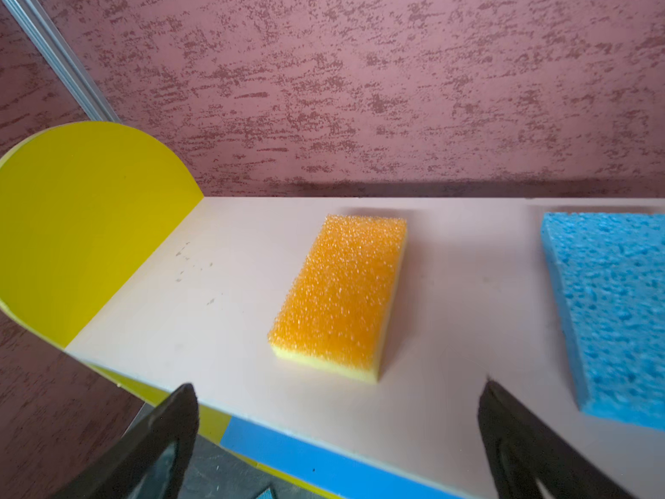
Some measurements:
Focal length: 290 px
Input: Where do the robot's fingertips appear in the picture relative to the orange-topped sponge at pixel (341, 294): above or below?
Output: below
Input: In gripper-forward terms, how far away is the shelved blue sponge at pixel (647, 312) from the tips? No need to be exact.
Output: 5 cm
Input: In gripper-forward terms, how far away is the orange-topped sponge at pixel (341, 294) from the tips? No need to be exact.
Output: 9 cm
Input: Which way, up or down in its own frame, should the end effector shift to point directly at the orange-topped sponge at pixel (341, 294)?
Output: down
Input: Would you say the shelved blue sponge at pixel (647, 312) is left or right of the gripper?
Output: right
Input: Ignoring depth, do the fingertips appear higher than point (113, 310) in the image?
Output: no
